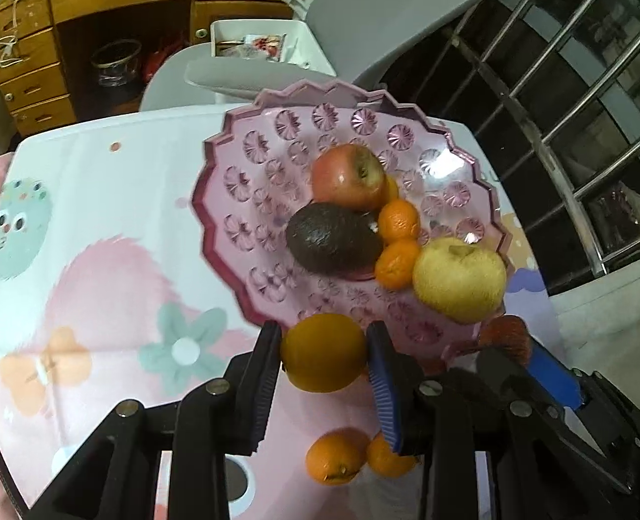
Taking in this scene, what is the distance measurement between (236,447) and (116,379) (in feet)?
0.596

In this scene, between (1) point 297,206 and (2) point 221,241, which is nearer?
(2) point 221,241

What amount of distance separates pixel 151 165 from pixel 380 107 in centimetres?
24.0

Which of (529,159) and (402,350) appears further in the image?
(529,159)

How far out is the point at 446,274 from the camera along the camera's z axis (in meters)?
0.188

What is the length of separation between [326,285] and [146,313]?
0.147 meters

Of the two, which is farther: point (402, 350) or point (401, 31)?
point (401, 31)

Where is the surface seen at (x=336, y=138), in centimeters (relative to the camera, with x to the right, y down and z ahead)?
(1.7, -12.2, 29.2)

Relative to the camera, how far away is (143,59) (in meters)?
0.945

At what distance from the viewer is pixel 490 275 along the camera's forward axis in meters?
0.178

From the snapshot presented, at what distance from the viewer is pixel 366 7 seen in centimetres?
43.4

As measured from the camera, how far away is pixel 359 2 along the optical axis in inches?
17.77

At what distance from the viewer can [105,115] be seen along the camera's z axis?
0.982 meters

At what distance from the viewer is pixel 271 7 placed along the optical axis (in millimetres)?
698

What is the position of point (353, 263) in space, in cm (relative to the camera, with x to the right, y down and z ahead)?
(2.5, 0.3, 22.9)

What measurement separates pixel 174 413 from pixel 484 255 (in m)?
0.194

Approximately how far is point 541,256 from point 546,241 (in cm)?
3.1

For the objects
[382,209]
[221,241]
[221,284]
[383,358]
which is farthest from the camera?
[382,209]

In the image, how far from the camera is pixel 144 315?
0.683 feet

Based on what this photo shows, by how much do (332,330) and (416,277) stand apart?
11.9 cm

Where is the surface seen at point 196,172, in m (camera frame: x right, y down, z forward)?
(-0.119, -0.084, 0.269)

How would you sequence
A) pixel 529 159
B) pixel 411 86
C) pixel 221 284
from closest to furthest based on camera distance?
pixel 221 284, pixel 529 159, pixel 411 86

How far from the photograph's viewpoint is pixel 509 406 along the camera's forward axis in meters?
0.065
